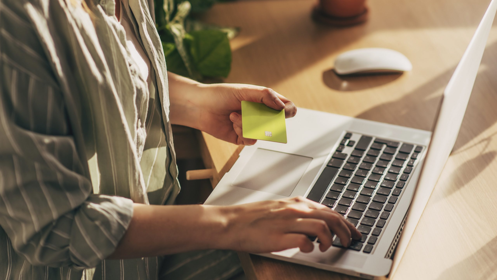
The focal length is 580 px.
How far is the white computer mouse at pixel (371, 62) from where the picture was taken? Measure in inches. approx. 38.1 in
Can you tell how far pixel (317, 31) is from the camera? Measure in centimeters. approx. 112.6 cm
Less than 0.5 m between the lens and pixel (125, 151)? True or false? false
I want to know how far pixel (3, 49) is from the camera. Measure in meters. approx. 0.581 m
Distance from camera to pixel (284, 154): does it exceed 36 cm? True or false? true
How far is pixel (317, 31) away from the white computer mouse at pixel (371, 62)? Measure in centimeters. approx. 19.1 cm
